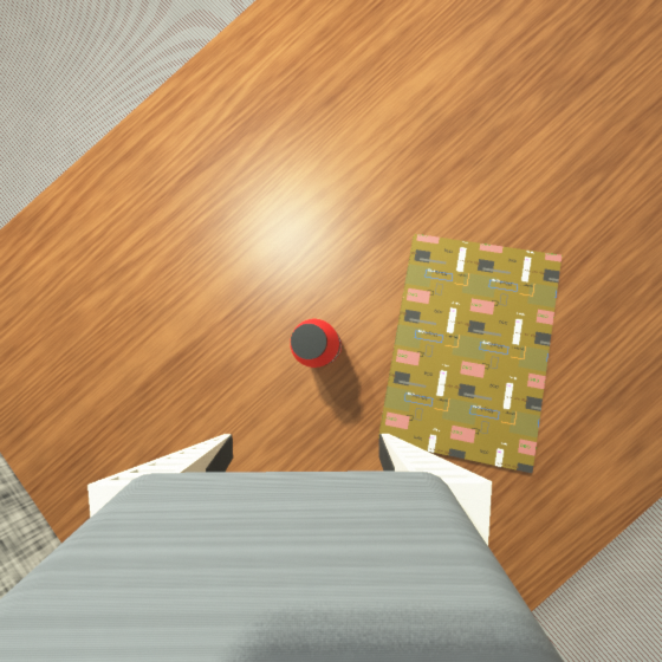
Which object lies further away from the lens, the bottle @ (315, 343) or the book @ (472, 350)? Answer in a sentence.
Of the bottle @ (315, 343) and the book @ (472, 350), the more remote from the camera is the book.

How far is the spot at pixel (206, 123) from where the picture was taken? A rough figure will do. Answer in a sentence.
In camera coordinates, the spot at pixel (206, 123) has a depth of 39cm.

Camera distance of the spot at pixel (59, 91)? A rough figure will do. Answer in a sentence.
The spot at pixel (59, 91) is at a depth of 115cm.

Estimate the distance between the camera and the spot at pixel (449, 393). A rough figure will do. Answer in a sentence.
The camera is separated from the spot at pixel (449, 393) by 33cm.

